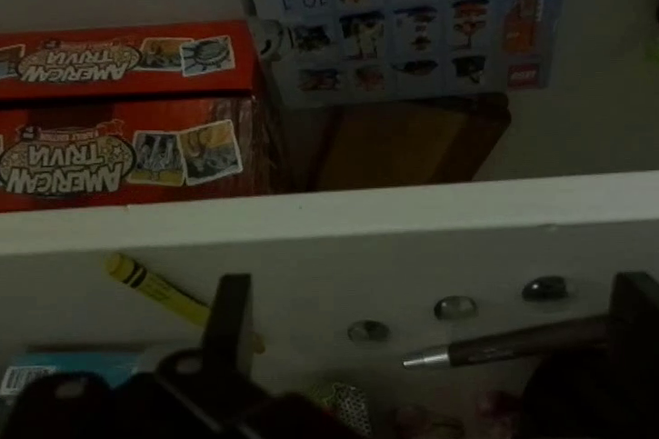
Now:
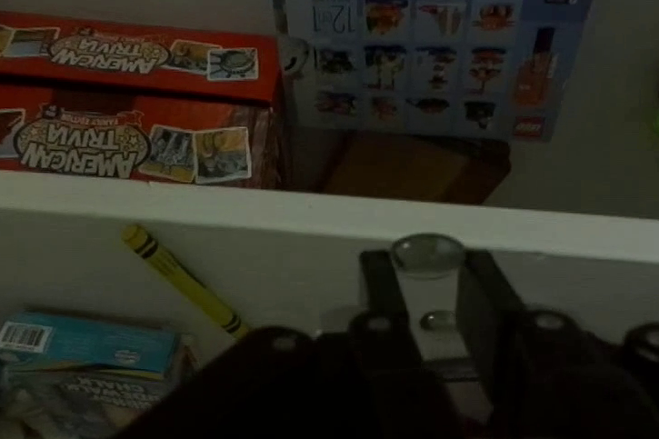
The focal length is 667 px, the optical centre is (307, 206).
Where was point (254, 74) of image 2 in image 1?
[230, 63]
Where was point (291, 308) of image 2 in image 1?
[298, 313]
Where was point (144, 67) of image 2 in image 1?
[117, 73]
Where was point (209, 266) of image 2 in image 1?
[204, 283]
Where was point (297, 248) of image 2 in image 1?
[292, 254]
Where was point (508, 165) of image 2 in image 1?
[508, 116]
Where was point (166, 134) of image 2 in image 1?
[150, 139]
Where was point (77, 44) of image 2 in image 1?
[45, 58]
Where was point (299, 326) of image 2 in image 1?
[309, 329]
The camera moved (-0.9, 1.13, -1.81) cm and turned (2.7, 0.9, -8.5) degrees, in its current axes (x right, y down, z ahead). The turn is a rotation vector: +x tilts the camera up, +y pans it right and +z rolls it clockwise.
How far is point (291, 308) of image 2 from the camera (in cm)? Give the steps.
Same point in image 1: (298, 313)
Lens distortion: small
With the camera's turn undone = (298, 313) rotated by (-2.7, -0.9, 8.5) degrees = (269, 342)
Shift in y = 342 − 308 = 34 px
Pixels from centre = 342 − 206 = 136 px
Depth = (focal length × move down − pixels from centre × move ahead) / shift = (667 × 1.13 − 136 × (-1.81)) / 34 = (753.71 − (-246.16)) / 34 = 999.87 / 34 = 29.4 cm
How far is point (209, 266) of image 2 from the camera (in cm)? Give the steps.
Same point in image 1: (204, 283)
Lens distortion: small
With the camera's turn undone = (204, 283) rotated by (-2.7, -0.9, 8.5) degrees = (180, 298)
Shift in y = 298 − 266 = 32 px
Pixels from centre = 298 − 206 = 92 px
Depth = (focal length × move down − pixels from centre × move ahead) / shift = (667 × 1.13 − 92 × (-1.81)) / 32 = (753.71 − (-166.52)) / 32 = 920.23 / 32 = 28.8 cm
